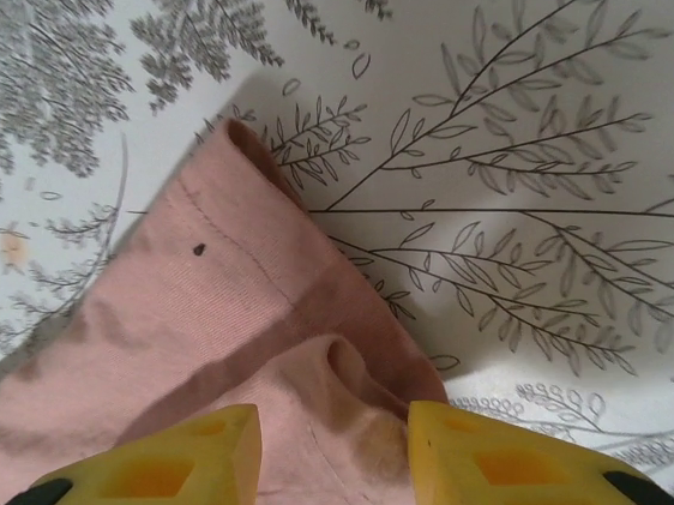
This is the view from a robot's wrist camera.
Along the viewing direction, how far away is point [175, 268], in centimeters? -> About 12.7 cm
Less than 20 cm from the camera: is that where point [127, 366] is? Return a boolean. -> True
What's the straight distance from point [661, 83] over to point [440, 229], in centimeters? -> About 4.5 cm
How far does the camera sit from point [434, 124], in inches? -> About 3.6 in
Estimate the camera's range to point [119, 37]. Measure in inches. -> About 4.6 in
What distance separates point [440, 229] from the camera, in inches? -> About 3.9 in
